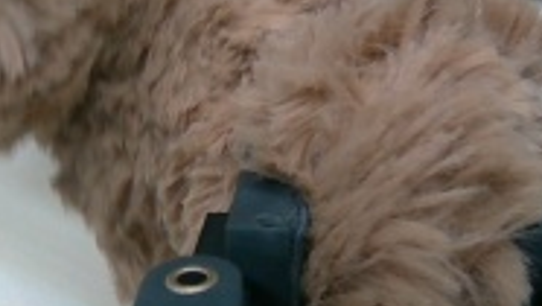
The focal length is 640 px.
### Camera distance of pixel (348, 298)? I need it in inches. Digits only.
2.9

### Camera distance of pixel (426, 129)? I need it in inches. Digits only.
3.0

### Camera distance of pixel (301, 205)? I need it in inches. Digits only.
3.1

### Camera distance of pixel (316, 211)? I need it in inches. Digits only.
3.1

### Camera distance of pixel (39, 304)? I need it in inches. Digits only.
10.8

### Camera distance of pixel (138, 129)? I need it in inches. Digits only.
5.2

